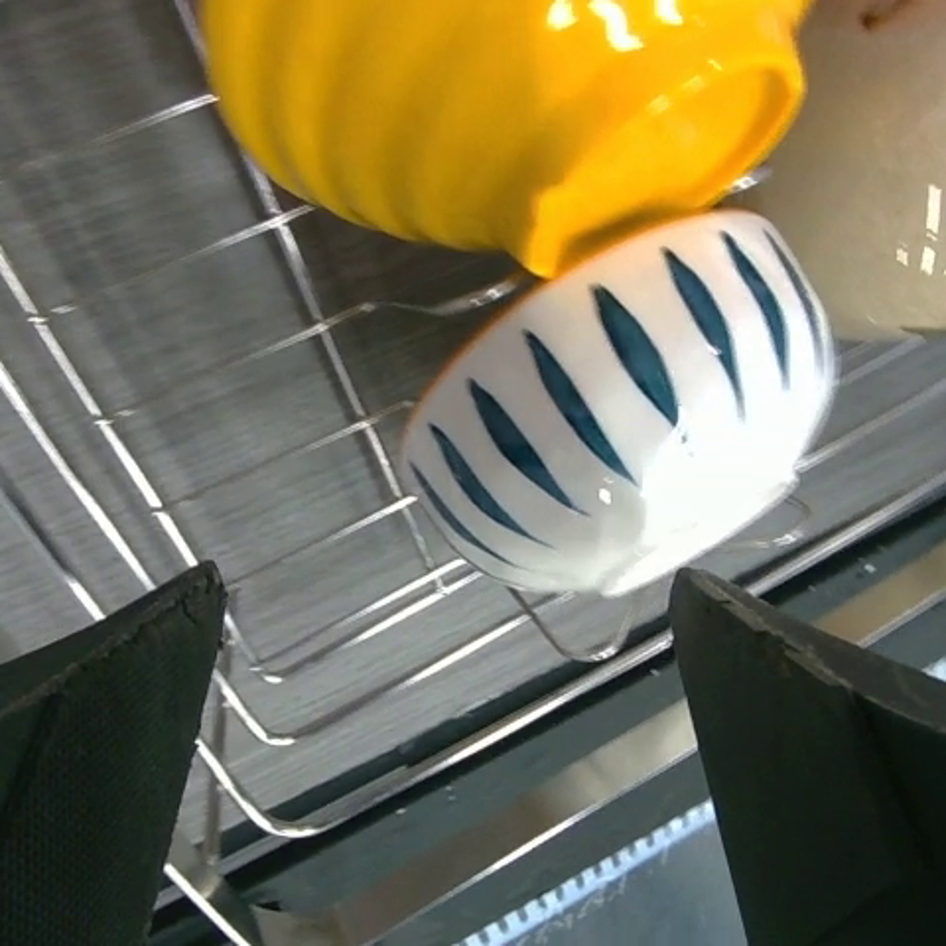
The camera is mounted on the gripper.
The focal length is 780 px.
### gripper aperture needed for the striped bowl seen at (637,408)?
About 3.8 inches.

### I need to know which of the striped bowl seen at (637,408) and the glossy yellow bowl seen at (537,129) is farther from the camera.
The striped bowl.

